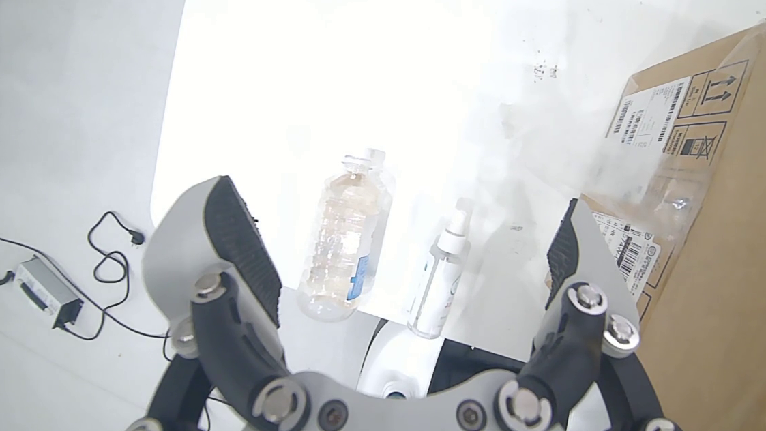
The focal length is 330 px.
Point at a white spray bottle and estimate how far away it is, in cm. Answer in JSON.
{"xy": [443, 277], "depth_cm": 33.2}
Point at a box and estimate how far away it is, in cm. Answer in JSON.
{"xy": [732, 206], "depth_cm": 14.7}
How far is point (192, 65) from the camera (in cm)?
36.9
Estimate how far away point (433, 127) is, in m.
0.35
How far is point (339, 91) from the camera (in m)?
0.36
